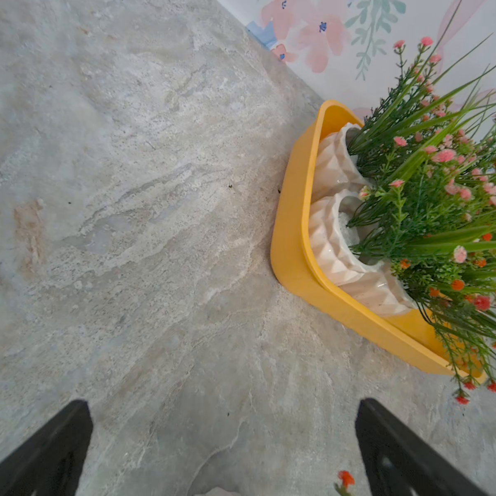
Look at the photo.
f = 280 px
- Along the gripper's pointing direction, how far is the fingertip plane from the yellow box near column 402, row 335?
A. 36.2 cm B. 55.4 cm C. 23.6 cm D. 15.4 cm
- D. 15.4 cm
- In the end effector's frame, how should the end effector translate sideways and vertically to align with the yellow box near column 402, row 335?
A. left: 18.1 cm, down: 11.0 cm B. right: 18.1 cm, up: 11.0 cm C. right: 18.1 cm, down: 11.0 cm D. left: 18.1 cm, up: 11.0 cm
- C. right: 18.1 cm, down: 11.0 cm
